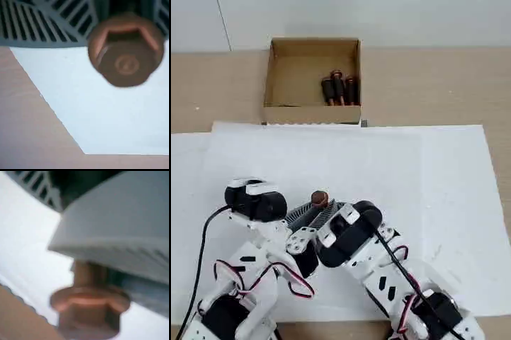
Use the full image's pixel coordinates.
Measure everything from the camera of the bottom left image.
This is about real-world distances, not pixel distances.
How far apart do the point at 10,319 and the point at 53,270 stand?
92mm

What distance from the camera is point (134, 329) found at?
0.233 m

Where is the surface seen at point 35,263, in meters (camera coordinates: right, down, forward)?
(-0.081, 0.014, 0.269)

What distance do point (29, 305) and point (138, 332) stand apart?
0.532ft

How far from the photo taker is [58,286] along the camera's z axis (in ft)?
0.825

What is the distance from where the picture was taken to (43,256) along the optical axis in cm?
28.1

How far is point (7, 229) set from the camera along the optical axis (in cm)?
28.1

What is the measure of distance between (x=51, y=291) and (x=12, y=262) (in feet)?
0.259

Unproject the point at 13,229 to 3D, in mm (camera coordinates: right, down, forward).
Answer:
(-120, -45, 281)

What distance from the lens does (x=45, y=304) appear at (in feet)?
0.751

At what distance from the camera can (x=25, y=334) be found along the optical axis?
0.202 metres

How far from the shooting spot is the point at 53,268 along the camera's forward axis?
271 mm

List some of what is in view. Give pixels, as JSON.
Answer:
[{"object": "bolt", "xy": [90, 303]}]

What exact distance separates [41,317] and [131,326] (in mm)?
132

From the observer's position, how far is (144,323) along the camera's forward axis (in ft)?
0.796
